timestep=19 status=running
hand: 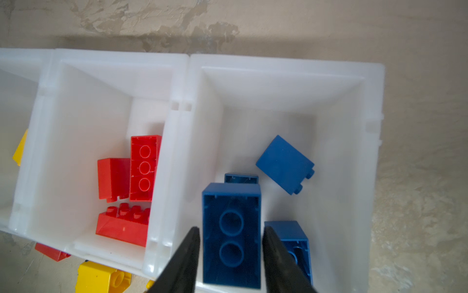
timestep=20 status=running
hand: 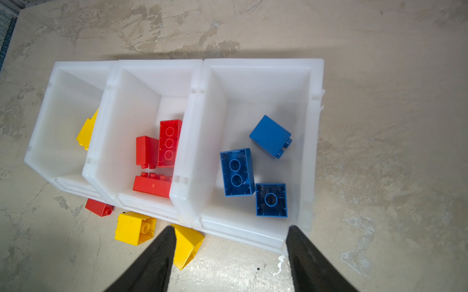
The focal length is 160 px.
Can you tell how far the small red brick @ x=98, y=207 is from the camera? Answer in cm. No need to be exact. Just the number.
26
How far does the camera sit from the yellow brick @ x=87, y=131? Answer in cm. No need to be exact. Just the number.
27
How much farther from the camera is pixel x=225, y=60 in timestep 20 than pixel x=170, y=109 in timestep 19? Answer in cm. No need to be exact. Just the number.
6
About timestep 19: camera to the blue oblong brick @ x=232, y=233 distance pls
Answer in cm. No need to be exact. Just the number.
9
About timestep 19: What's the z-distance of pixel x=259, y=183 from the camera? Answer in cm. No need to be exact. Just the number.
17
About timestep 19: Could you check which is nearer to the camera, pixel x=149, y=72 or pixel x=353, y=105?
pixel x=353, y=105
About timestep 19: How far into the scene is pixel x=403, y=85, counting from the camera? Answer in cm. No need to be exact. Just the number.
16
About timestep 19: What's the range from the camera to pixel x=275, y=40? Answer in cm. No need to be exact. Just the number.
19
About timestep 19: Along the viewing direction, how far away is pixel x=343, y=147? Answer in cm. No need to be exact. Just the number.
11
